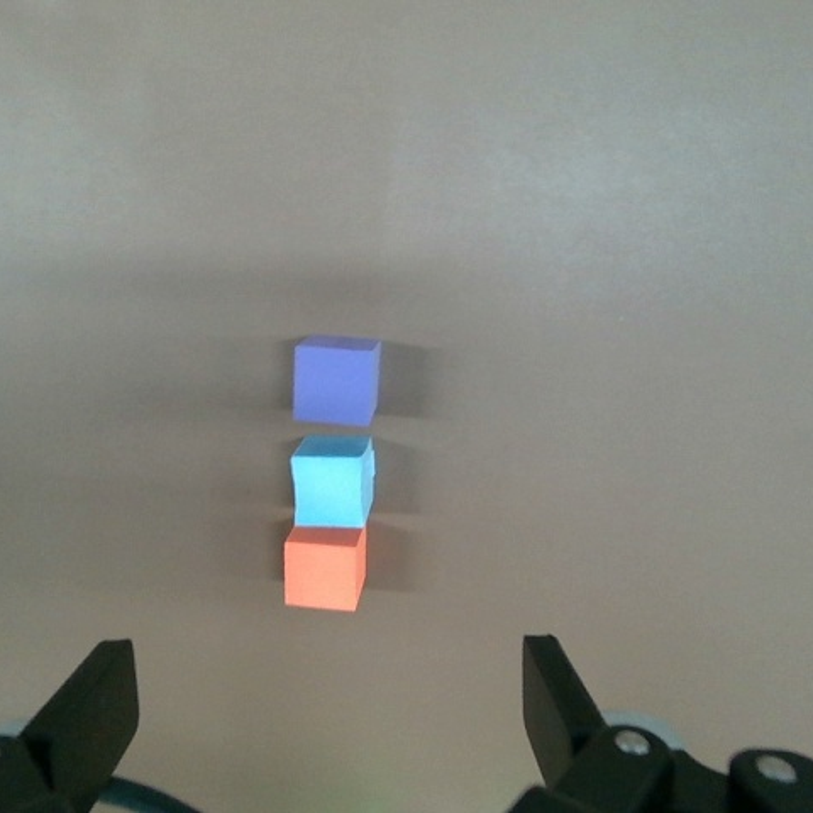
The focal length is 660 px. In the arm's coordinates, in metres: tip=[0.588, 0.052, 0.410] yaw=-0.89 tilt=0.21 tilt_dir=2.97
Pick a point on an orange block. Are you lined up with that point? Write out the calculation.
Orange block: pixel (322, 558)
Where the gripper would land: (431, 358)
Offset right in the image ≈ -0.086 m
Offset up in the image ≈ -0.160 m
Image right, in the arm's axes = (cos(yaw), sin(yaw)) = (cos(-0.89), sin(-0.89)) = (0.629, -0.777)
Image up, in the arm's axes = (-sin(yaw), cos(yaw)) = (0.777, 0.629)
Move = offset right × image right + offset up × image up = -0.086 × (0.629, -0.777) + (-0.160) × (0.777, 0.629) = (-0.178, -0.034) m
Goal = tip + move = (0.588, 0.052) + (-0.178, -0.034) = (0.410, 0.018) m
Length of the move = √((-0.178)² + (-0.034)²) = 0.181 m
Lined up (within 0.02 m)? 0.181 ≥ 0.02, so no
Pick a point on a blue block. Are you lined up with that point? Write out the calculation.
Blue block: pixel (332, 466)
Where the gripper would land: (431, 358)
Offset right in the image ≈ -0.077 m
Offset up in the image ≈ -0.083 m
Image right, in the arm's axes = (cos(yaw), sin(yaw)) = (cos(-0.89), sin(-0.89)) = (0.629, -0.777)
Image up, in the arm's axes = (-sin(yaw), cos(yaw)) = (0.777, 0.629)
Move = offset right × image right + offset up × image up = -0.077 × (0.629, -0.777) + (-0.083) × (0.777, 0.629) = (-0.113, 0.008) m
Goal = tip + move = (0.588, 0.052) + (-0.113, 0.008) = (0.475, 0.060) m
Length of the move = √((-0.113)² + 0.008²) = 0.113 m
Lined up (within 0.02 m)? 0.113 ≥ 0.02, so no
